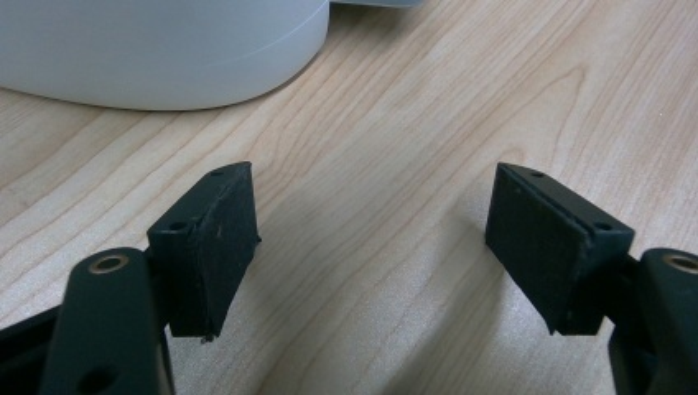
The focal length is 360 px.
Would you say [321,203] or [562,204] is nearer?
[562,204]

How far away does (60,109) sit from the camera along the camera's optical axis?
122 mm

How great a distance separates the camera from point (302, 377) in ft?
0.288

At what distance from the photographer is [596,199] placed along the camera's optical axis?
0.111m

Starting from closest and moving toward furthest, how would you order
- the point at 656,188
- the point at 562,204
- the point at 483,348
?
the point at 562,204
the point at 483,348
the point at 656,188

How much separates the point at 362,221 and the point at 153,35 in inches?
2.98

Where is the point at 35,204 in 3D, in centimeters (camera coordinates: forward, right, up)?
(10.7, -9.5, -0.2)

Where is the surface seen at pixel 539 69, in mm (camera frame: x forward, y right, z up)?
(134, 72, 48)

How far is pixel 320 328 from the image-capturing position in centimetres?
9.3

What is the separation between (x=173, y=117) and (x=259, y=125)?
0.030 m

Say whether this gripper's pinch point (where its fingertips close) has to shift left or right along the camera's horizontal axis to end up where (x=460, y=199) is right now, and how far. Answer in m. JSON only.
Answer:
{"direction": "right", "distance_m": 0.024}

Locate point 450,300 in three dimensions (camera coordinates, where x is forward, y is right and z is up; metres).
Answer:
(0.096, 0.027, -0.028)

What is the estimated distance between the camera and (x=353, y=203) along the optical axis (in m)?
0.109

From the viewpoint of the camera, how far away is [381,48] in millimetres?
137

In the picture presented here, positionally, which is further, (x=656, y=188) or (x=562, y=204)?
(x=656, y=188)

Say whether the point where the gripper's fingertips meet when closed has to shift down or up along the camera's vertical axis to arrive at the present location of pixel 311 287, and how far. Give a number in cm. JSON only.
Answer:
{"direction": "down", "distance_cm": 2.2}

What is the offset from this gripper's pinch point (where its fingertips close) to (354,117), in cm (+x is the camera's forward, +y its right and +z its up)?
(1.1, -0.8, 2.9)

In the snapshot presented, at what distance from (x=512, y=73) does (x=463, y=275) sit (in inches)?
3.21

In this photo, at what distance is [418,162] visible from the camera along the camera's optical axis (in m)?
0.115

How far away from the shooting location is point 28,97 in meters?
0.124

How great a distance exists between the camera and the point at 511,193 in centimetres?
8.2

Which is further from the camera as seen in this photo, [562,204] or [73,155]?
[73,155]

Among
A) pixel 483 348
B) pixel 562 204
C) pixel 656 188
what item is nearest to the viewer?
pixel 562 204

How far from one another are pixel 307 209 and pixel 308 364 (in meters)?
0.042

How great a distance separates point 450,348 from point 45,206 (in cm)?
12.4

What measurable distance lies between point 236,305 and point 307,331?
20mm

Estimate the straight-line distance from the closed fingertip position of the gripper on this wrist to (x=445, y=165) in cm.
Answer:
2.5
